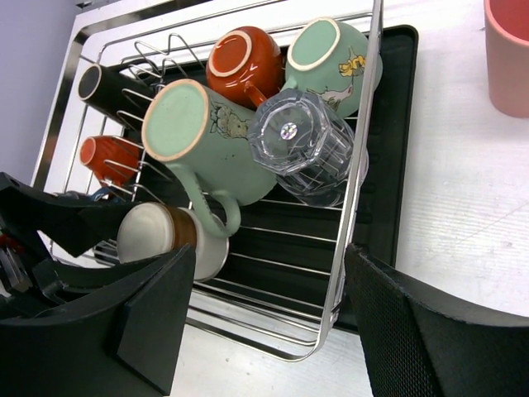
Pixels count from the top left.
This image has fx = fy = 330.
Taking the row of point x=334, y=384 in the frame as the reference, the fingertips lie above it.
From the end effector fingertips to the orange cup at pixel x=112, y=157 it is 343 mm.
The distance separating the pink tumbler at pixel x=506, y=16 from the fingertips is 229 mm.
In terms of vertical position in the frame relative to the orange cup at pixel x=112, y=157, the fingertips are further down.
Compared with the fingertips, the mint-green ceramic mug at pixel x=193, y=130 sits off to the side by 58 mm left.
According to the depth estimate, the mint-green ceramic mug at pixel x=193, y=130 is 249 mm from the camera.
